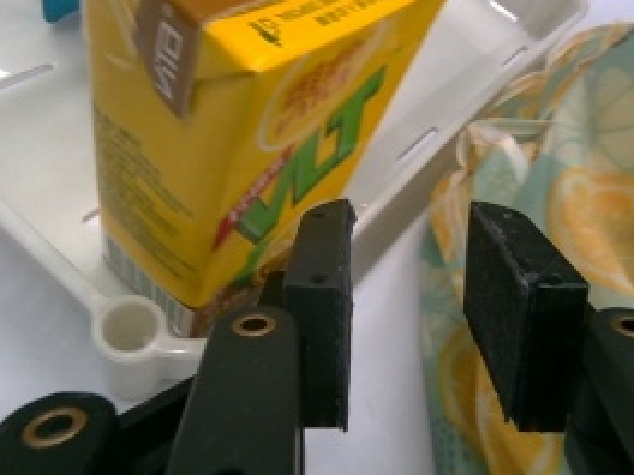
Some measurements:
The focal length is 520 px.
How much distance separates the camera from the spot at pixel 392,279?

roughly 7.7 in

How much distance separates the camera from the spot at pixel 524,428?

roughly 3.2 in

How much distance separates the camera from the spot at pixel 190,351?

roughly 4.9 in

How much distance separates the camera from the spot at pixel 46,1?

roughly 8.1 in

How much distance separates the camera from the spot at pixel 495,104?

roughly 8.5 in

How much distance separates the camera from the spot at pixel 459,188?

roughly 6.8 in

